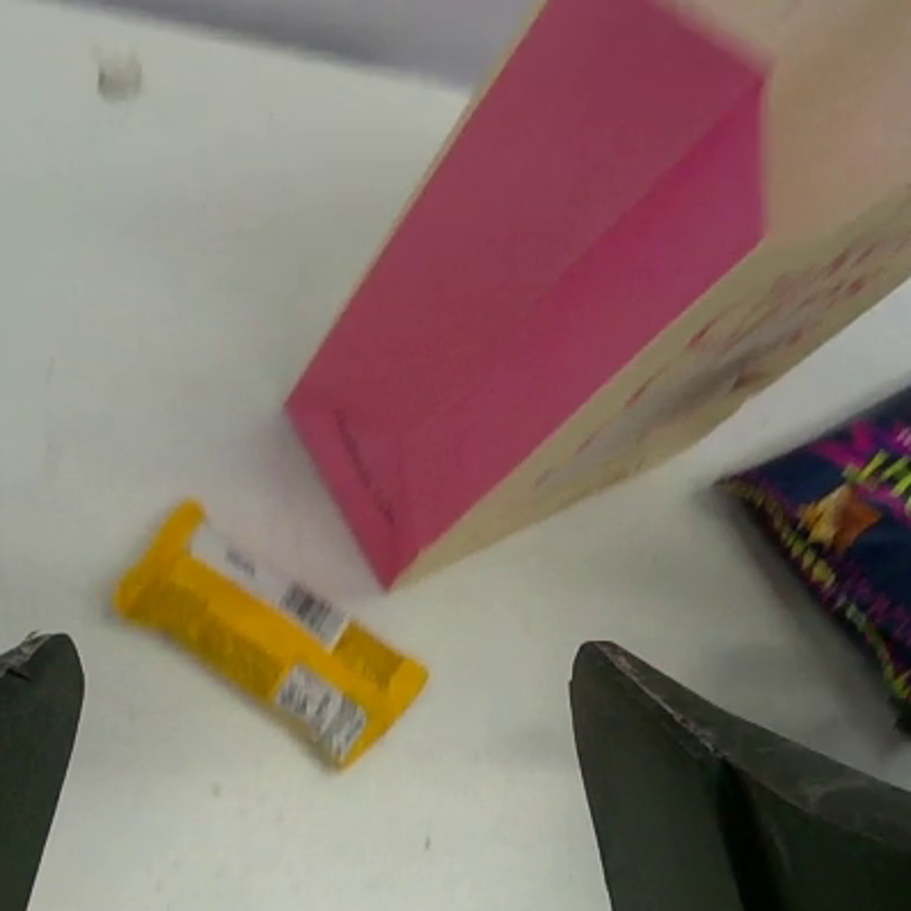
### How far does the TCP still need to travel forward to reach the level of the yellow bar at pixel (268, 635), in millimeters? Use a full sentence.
Along the tool axis, the yellow bar at pixel (268, 635) sits beyond the tool tip by 136 millimeters.

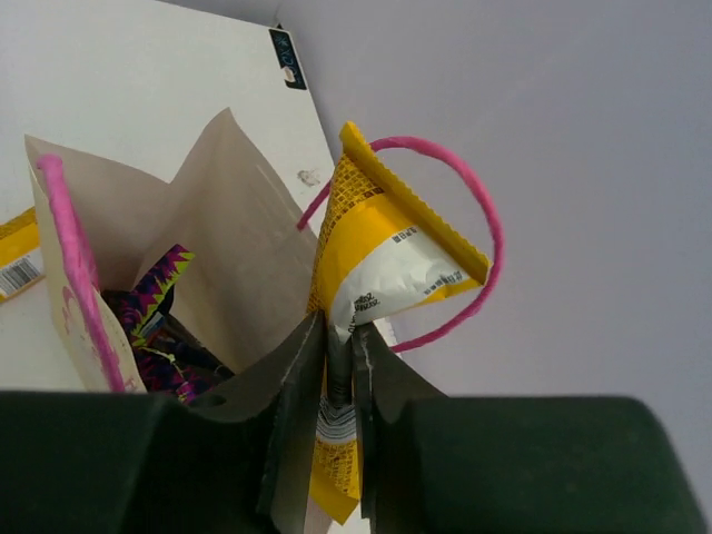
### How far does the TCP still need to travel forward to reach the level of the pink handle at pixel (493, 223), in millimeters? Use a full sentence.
Along the tool axis, the pink handle at pixel (493, 223) sits beyond the tool tip by 230 millimeters.

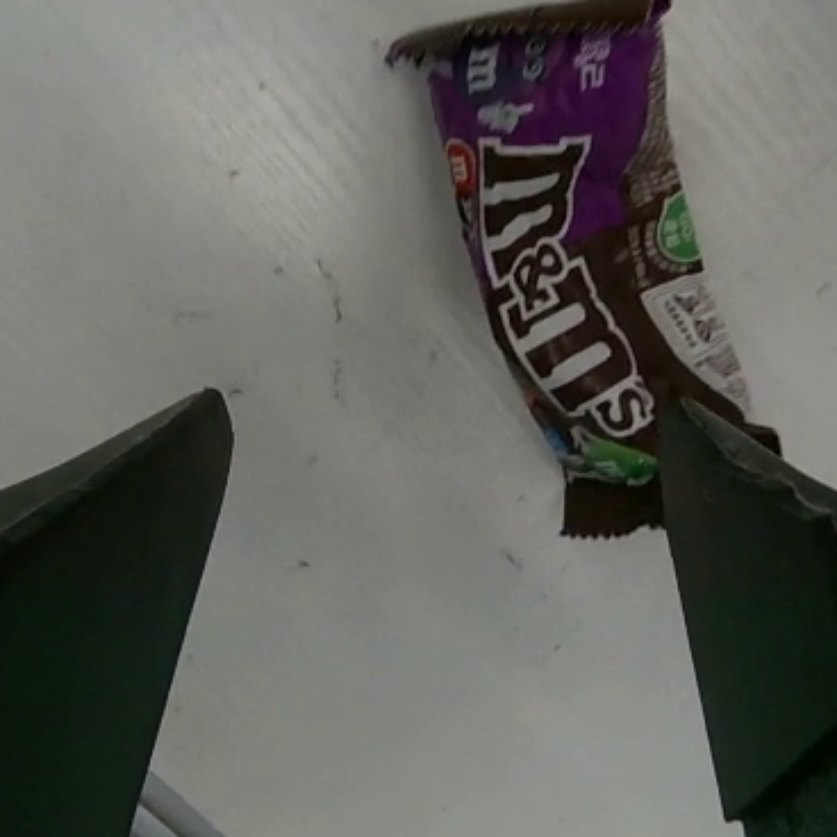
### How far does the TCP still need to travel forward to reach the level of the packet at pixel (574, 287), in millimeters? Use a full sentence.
Along the tool axis, the packet at pixel (574, 287) sits beyond the tool tip by 40 millimeters.

